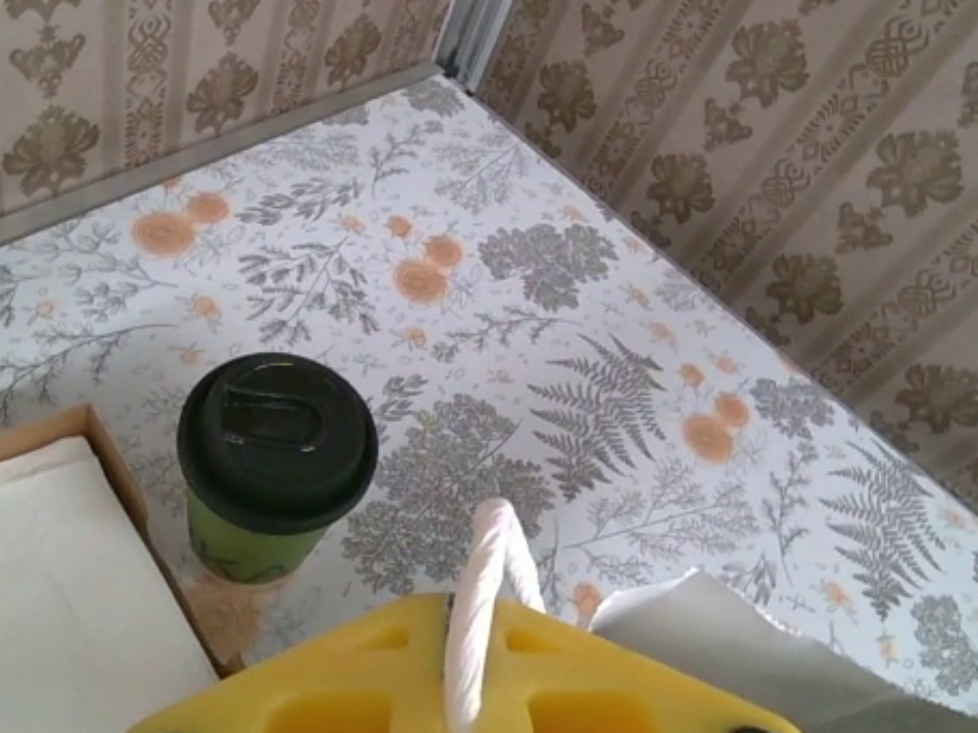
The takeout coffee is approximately 8 cm in width.
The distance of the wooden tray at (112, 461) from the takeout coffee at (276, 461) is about 11 cm.
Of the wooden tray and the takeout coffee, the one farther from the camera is the wooden tray.
